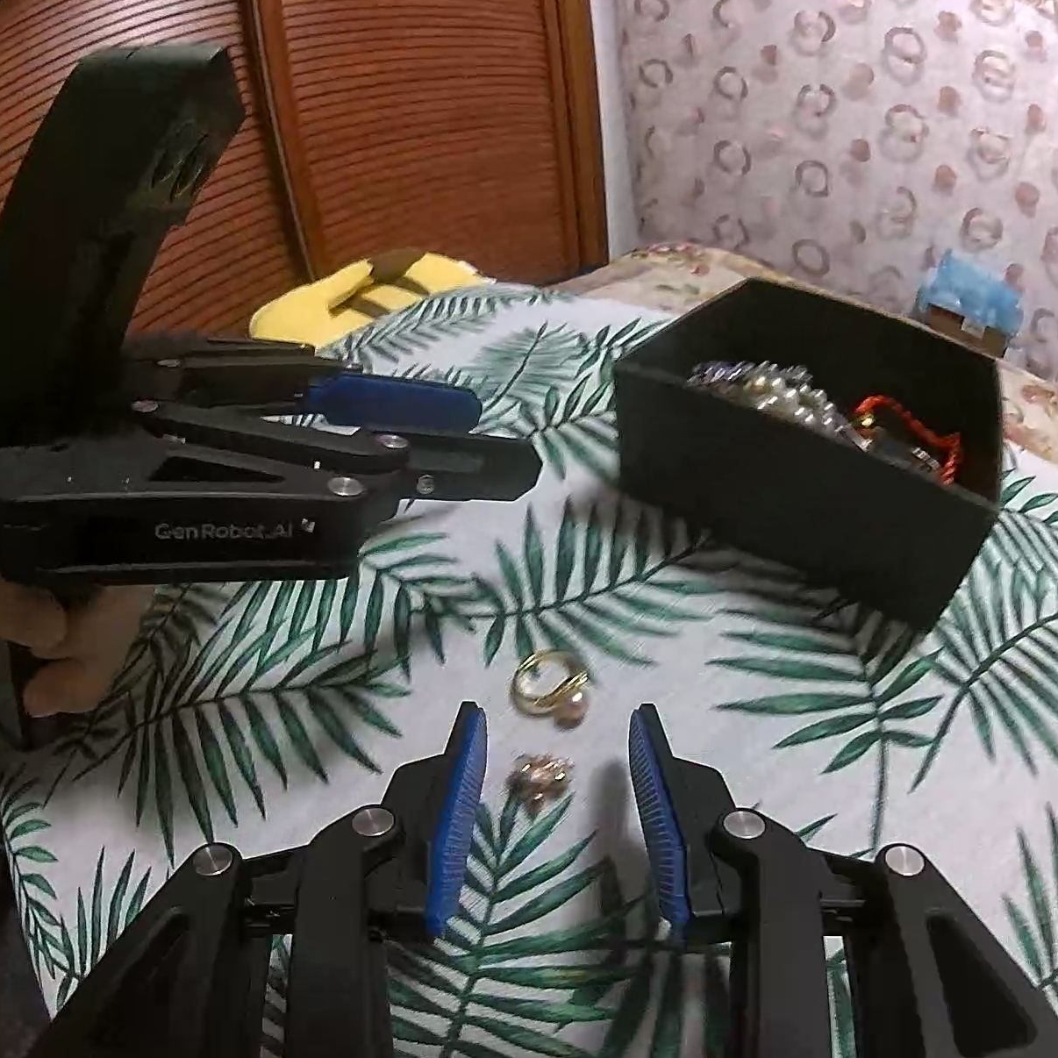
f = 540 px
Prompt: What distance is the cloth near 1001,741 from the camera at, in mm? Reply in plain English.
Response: In camera coordinates, the cloth near 1001,741 has a depth of 119 mm.

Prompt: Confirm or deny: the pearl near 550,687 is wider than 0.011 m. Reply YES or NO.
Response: YES

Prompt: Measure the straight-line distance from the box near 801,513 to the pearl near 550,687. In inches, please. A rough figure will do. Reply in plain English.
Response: The real-world distance between the box near 801,513 and the pearl near 550,687 is approximately 4 in.

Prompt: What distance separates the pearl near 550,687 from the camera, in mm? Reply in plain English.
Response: The range from the camera to the pearl near 550,687 is 155 mm.

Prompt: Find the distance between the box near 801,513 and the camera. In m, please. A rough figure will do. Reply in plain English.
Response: The box near 801,513 is at a depth of 0.15 m.

